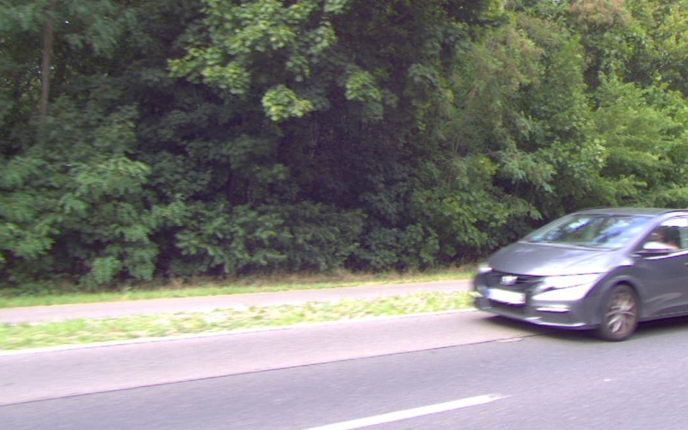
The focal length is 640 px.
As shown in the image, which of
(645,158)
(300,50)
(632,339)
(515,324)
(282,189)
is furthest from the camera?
(645,158)

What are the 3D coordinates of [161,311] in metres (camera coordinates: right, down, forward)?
(-2.37, 1.21, 8.19)

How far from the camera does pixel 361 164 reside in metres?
18.4

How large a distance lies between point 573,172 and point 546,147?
38.4 inches

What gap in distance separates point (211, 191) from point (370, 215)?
14.6 ft

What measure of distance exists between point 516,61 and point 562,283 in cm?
1113

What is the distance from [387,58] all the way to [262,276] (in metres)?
7.19

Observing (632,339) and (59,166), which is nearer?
(632,339)

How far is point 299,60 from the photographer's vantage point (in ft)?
38.6

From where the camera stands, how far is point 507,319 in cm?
794

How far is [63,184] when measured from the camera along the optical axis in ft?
41.8

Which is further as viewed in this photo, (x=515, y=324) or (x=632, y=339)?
(x=515, y=324)

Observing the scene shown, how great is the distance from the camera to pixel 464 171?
17.3 m

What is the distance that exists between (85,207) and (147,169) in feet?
5.85

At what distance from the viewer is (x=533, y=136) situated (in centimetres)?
1827

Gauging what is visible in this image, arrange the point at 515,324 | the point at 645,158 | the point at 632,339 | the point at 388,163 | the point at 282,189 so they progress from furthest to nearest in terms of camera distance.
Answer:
1. the point at 645,158
2. the point at 388,163
3. the point at 282,189
4. the point at 515,324
5. the point at 632,339

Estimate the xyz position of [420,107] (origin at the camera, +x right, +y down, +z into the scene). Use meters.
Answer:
(1.79, -2.45, 15.01)

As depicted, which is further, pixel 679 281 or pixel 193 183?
pixel 193 183

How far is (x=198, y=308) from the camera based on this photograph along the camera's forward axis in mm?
8564

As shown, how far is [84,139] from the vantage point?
44.3 feet

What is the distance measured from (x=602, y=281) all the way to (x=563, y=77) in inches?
465

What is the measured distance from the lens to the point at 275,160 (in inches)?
609

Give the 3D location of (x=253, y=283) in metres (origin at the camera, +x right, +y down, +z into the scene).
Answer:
(-1.81, 1.30, 12.58)
